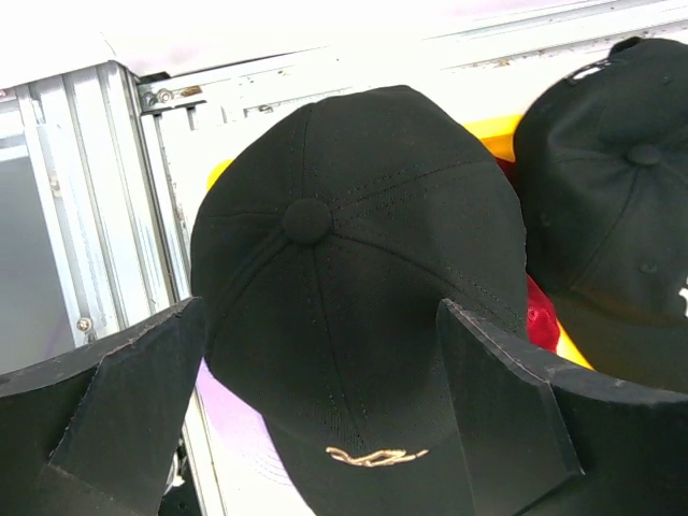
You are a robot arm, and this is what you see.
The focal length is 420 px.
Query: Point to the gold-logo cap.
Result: (x=344, y=269)
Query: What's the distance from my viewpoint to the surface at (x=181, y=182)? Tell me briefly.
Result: Estimated at 36.1 cm.
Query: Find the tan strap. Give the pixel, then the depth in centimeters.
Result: I can't spot any tan strap.
